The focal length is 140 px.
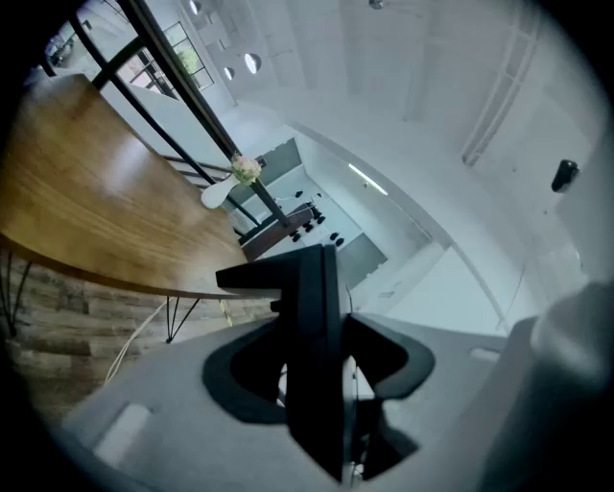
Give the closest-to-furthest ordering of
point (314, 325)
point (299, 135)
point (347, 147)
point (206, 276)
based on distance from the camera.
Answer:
point (314, 325), point (206, 276), point (347, 147), point (299, 135)

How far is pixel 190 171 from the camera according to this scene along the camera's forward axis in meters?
1.76

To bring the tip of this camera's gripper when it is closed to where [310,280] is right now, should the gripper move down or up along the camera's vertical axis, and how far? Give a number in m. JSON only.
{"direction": "up", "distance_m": 0.030}

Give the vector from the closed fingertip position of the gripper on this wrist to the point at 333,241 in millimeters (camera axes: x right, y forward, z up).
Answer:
(640, 4164, 179)

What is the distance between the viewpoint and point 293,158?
3963 mm

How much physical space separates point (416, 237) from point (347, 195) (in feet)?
7.50

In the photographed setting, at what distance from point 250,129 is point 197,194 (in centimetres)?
332.9

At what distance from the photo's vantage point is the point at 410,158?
4.773ft

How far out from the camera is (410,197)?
1539 mm

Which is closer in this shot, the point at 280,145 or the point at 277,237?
the point at 277,237

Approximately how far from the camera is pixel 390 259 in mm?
3690

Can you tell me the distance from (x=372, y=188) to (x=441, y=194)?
2763mm

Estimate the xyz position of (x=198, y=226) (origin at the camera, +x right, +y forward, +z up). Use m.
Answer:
(-0.519, 0.561, 0.090)

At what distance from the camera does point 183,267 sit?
36.2 cm

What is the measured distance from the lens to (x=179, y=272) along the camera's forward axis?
337mm

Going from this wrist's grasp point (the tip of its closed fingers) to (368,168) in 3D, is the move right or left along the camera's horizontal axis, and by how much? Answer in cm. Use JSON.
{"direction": "right", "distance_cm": 83.0}

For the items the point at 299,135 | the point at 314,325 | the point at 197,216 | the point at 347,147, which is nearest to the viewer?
the point at 314,325

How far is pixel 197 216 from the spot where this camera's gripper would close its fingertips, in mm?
770

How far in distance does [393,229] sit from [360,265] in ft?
4.53

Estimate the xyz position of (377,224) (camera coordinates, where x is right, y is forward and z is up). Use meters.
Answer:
(1.846, 3.837, 0.603)

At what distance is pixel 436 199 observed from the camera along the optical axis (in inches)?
52.13

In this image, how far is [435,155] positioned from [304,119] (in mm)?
2499

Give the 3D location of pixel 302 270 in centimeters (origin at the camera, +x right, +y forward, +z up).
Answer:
(-0.6, 10.0, -1.7)

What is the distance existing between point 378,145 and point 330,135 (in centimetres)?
88.5

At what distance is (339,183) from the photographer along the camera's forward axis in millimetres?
4227

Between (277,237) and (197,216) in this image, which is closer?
(197,216)

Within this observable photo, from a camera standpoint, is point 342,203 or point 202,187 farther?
point 342,203
